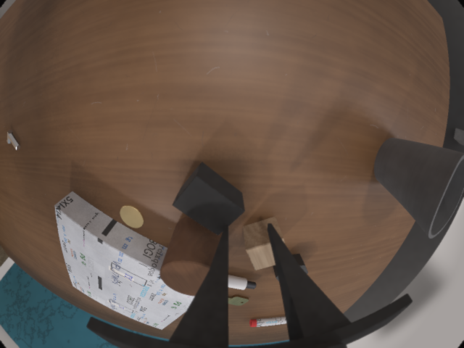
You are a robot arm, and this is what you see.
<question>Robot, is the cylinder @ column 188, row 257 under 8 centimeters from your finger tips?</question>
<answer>Yes.</answer>
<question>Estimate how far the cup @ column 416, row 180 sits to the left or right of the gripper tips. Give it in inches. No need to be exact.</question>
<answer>5 inches right.</answer>
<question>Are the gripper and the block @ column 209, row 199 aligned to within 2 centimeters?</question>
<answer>No.</answer>
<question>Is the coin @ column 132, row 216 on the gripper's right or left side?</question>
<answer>Left.</answer>
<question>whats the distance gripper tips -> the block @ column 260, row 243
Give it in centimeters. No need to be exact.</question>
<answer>2 centimeters.</answer>
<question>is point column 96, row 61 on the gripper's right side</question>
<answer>No.</answer>
